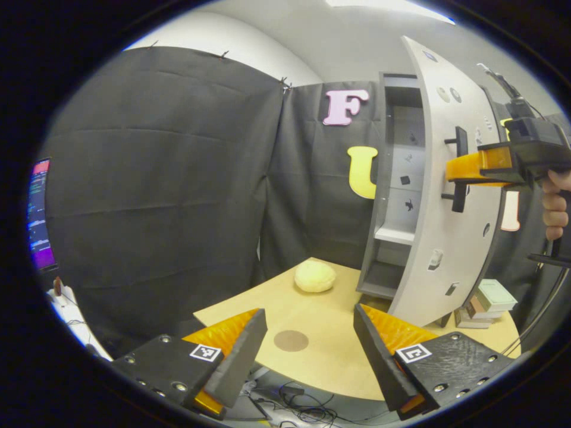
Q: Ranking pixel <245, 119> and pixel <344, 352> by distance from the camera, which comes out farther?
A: pixel <245, 119>
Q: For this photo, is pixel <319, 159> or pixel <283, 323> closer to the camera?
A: pixel <283, 323>
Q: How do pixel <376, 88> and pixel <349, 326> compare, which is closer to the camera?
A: pixel <349, 326>
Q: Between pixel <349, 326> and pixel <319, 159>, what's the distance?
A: 97.6cm
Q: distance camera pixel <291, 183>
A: 114.6cm
